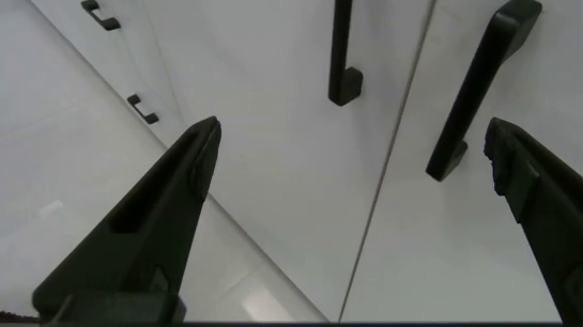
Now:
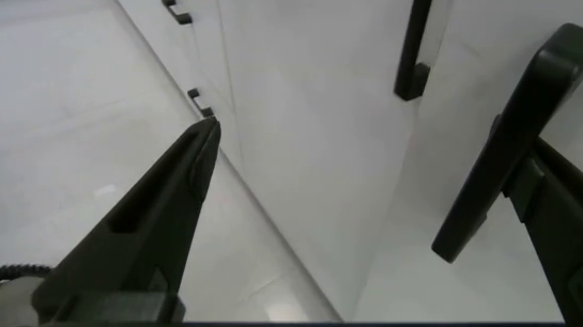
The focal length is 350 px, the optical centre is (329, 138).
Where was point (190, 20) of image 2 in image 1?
[118, 25]
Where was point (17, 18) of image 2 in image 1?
out of view
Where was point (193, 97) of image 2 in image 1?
[134, 104]
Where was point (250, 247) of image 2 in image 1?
[216, 248]
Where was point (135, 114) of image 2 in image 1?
[72, 127]
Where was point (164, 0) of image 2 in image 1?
[84, 4]
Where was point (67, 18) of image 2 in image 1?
out of view
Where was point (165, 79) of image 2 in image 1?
[100, 85]
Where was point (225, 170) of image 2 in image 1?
hidden
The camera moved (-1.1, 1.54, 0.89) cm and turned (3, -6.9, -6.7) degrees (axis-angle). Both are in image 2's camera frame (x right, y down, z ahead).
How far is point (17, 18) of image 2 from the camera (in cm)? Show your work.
Same point in image 1: out of view, so can't triangulate
Depth ≈ 139.4 cm
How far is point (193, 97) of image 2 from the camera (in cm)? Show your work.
Same point in image 1: (134, 104)
Lens distortion: small
Without the rotation = (134, 104) rotated by (-3, 6.9, 6.7) degrees = (191, 105)
Disparity in y = 105 - 97 = 8 px, too small to triangulate
Depth ≈ 79.0 cm
